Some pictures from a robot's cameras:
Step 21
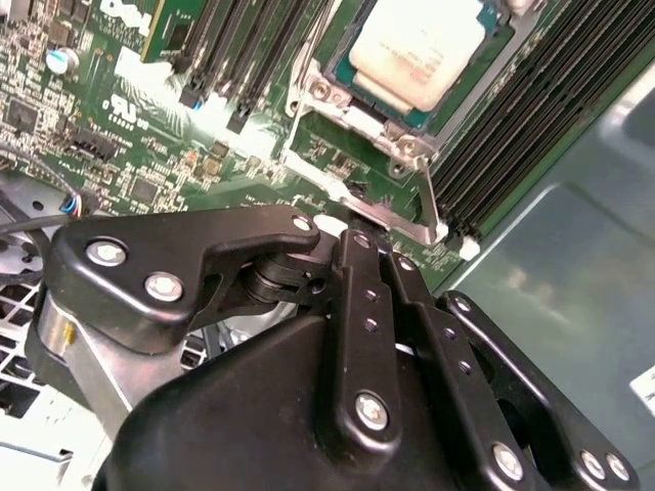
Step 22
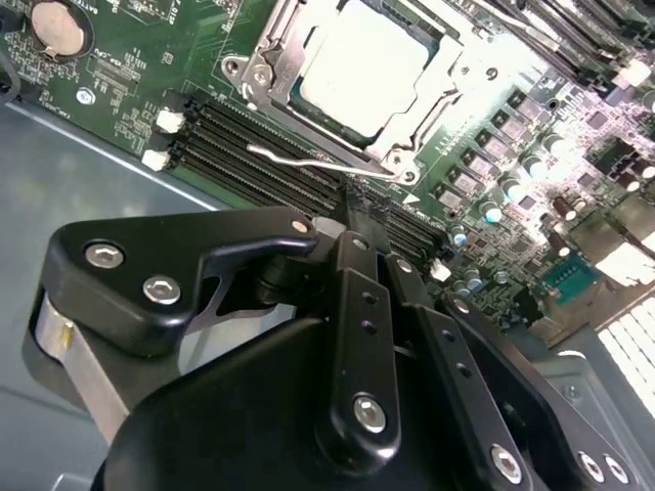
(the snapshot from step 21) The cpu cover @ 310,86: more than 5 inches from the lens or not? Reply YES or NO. YES.
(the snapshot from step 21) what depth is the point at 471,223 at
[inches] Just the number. 8.0
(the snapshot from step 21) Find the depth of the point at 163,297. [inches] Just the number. 2.7
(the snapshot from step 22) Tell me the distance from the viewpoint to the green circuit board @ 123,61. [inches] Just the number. 6.8
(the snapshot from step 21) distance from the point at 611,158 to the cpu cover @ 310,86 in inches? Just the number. 5.1
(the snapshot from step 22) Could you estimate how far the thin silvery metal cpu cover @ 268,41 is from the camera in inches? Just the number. 6.3
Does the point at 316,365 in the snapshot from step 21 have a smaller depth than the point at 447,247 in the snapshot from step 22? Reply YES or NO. YES.
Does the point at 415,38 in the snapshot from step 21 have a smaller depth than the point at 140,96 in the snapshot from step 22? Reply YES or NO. YES.
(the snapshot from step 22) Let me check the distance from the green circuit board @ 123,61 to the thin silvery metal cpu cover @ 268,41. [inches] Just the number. 2.6
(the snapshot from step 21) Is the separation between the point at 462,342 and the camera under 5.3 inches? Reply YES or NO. YES.
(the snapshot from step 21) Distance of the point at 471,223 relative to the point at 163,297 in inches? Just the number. 6.7
